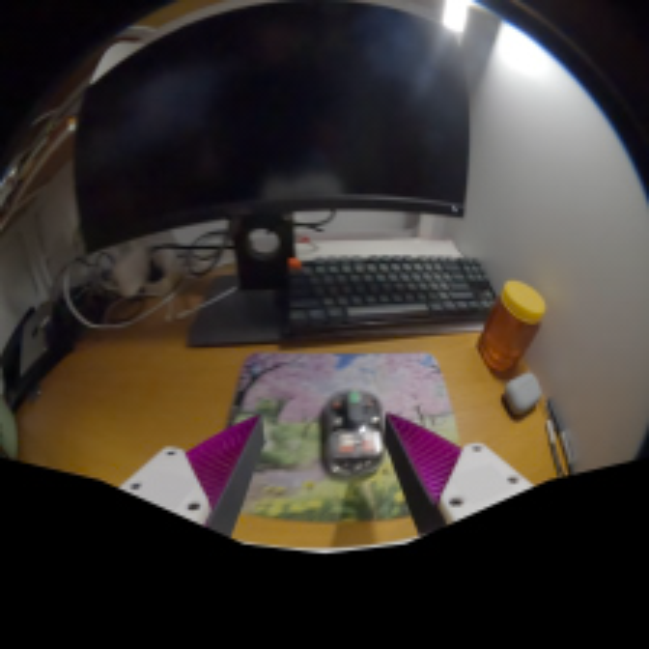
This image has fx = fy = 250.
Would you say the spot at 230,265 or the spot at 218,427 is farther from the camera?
The spot at 230,265

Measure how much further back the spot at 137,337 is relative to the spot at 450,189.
11.1cm

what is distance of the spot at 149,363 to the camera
32.2cm

